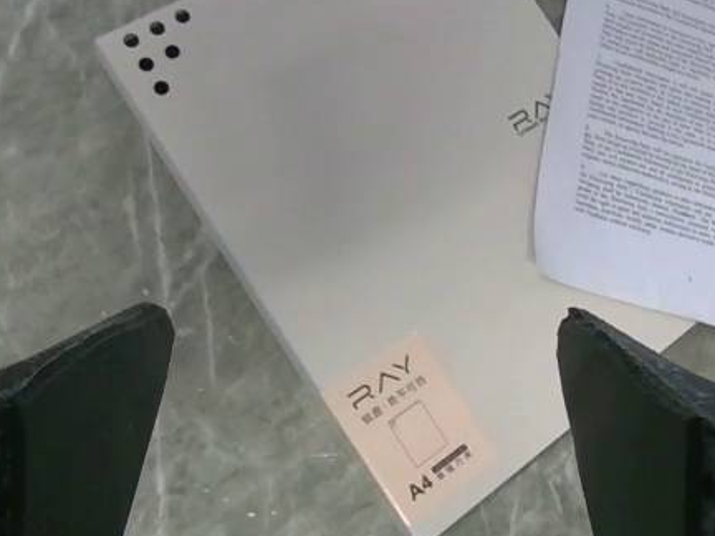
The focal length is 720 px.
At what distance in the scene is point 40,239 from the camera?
371 mm

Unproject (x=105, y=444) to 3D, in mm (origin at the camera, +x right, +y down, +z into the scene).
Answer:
(-41, 29, 120)

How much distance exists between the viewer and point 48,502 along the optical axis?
10.2 cm

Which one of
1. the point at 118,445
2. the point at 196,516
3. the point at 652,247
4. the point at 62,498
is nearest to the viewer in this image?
the point at 62,498

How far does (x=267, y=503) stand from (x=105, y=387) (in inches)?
10.77

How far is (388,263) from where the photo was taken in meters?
0.381

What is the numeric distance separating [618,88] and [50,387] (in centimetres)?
40.4

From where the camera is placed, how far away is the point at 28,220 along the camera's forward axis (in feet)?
1.218

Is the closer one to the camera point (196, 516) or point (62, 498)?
point (62, 498)

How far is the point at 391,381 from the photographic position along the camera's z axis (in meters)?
0.370

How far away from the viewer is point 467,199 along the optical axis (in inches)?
15.60

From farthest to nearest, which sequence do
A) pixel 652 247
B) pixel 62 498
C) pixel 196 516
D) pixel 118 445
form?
pixel 652 247
pixel 196 516
pixel 118 445
pixel 62 498

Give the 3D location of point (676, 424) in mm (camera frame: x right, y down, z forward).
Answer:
(40, 19, 88)

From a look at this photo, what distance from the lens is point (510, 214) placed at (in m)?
0.400

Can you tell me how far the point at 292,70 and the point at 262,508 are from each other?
0.232m

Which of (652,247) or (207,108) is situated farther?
(652,247)

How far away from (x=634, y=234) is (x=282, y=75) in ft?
0.730

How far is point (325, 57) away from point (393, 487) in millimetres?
232

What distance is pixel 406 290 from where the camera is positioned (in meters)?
0.380

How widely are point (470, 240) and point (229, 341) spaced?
0.141 metres

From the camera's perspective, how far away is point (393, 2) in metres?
0.409

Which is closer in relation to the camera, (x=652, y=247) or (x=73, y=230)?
(x=73, y=230)

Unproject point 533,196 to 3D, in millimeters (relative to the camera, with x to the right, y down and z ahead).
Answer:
(102, -41, 405)
